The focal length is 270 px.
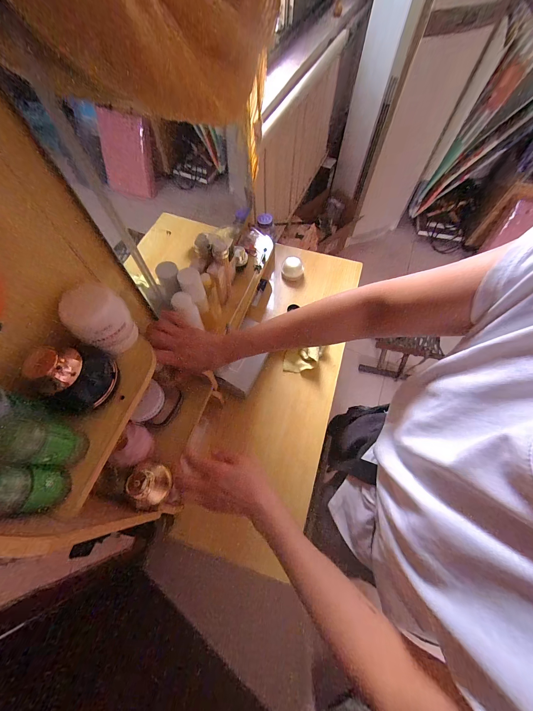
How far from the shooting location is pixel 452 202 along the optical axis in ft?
5.299

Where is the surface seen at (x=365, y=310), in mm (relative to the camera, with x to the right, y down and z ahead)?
(122, -55, 327)

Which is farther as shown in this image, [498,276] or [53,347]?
[53,347]

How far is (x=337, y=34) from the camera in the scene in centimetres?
99.5

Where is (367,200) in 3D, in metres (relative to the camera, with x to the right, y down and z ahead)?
(0.605, -0.922, 1.586)

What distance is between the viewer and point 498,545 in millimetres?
169

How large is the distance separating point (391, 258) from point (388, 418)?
1860 mm

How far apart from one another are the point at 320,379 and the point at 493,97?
4.957 feet

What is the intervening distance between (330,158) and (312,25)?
1.634 ft

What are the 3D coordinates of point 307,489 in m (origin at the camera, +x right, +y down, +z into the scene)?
(0.086, 0.283, 0.562)

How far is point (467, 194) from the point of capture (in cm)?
156.6

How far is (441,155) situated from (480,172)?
23.4cm

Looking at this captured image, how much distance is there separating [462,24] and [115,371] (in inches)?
64.25

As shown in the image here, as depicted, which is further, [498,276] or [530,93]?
[530,93]

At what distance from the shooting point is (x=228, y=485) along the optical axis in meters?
0.388

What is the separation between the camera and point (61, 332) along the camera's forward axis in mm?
263

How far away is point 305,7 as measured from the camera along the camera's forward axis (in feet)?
3.071

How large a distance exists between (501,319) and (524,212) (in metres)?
1.884

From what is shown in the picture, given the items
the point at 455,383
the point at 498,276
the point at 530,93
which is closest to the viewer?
the point at 498,276

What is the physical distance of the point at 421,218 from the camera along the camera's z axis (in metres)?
1.736

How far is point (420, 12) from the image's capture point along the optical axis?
2.836 ft

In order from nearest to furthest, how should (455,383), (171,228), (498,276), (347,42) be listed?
(498,276)
(455,383)
(171,228)
(347,42)

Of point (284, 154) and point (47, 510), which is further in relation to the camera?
point (284, 154)
